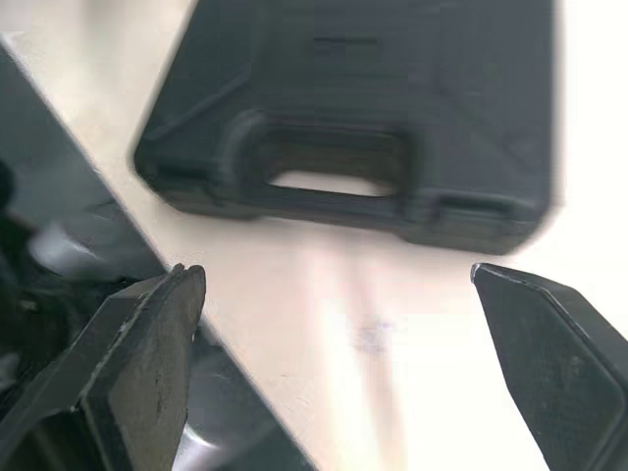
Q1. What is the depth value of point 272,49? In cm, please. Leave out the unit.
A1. 22

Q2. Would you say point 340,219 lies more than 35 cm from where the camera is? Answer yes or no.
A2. No

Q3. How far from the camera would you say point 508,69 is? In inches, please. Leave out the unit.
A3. 8

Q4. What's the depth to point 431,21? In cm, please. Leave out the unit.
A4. 21

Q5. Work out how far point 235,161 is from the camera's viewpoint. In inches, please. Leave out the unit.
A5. 8

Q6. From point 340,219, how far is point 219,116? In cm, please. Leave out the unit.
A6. 9

